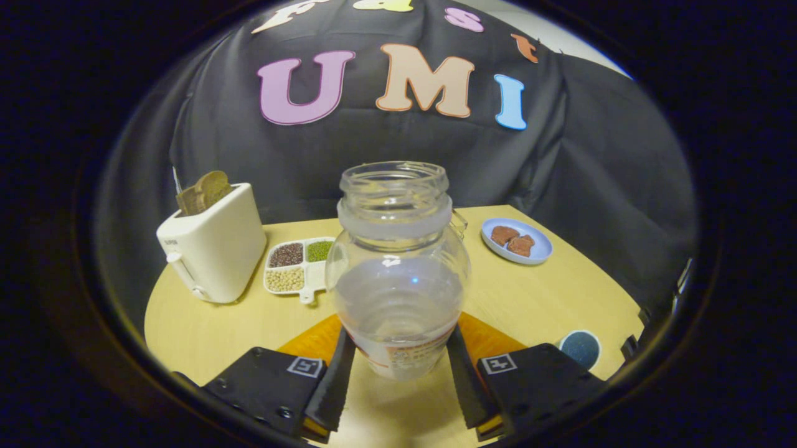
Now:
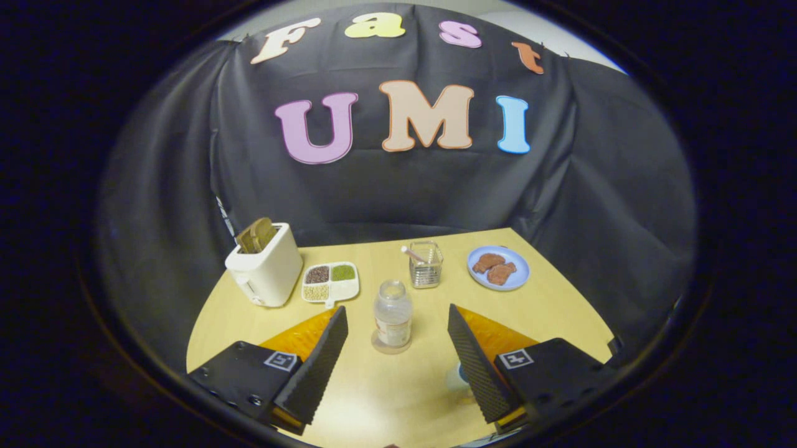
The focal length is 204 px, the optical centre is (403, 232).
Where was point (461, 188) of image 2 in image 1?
[457, 159]
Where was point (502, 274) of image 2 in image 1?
[523, 247]
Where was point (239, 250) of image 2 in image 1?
[178, 214]
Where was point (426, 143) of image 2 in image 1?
[424, 106]
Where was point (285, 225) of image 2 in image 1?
[245, 185]
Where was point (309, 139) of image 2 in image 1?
[290, 97]
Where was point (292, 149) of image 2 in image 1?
[267, 108]
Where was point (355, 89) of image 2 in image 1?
[353, 49]
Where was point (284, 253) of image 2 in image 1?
[239, 220]
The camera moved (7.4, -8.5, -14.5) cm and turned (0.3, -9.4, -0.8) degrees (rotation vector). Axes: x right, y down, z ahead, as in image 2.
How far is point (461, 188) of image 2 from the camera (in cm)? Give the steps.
Same point in image 1: (457, 159)
Lens distortion: too large to triangulate
Estimated depth ≈ 76.2 cm
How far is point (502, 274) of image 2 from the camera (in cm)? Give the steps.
Same point in image 1: (523, 247)
Lens distortion: too large to triangulate
Estimated depth ≈ 51.1 cm
